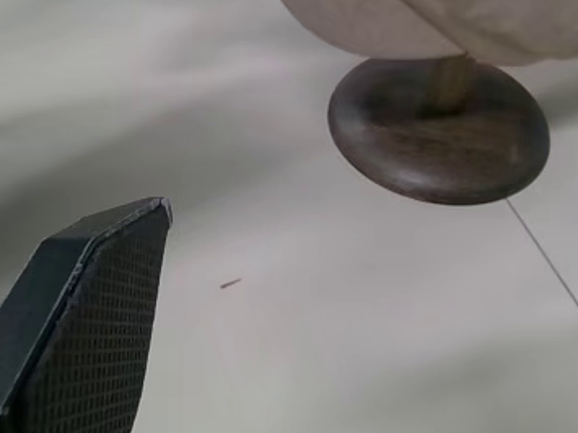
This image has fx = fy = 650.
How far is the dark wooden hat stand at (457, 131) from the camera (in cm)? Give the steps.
Actual size ≈ 14.8 cm
Edges: (331, 131), (547, 131)
Apparent size = 547 − 331 = 216 px
Depth = focal length × actual size ÷ apparent size = 650 × 14.8 ÷ 216 = 44.5 cm
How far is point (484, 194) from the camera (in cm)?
40.1
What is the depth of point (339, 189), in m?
0.404
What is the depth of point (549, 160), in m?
0.432
